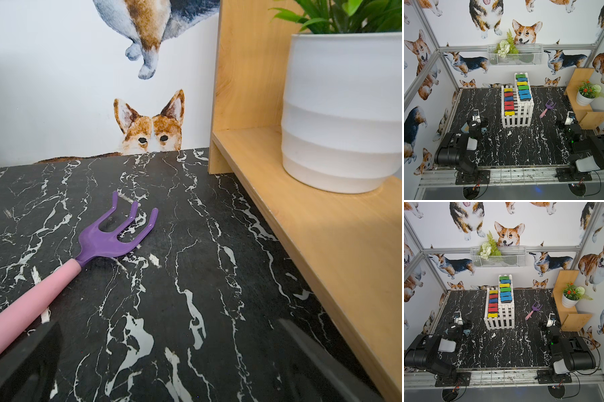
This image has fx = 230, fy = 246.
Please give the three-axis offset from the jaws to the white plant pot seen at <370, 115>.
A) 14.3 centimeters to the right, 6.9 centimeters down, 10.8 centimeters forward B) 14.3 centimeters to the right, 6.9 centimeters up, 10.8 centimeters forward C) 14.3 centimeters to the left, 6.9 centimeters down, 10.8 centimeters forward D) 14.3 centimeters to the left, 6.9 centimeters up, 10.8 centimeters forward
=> B) 14.3 centimeters to the right, 6.9 centimeters up, 10.8 centimeters forward
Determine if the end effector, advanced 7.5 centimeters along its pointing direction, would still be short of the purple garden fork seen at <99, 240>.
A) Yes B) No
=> A) Yes
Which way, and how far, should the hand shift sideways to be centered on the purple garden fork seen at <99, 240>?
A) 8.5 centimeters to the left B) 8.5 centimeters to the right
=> A) 8.5 centimeters to the left
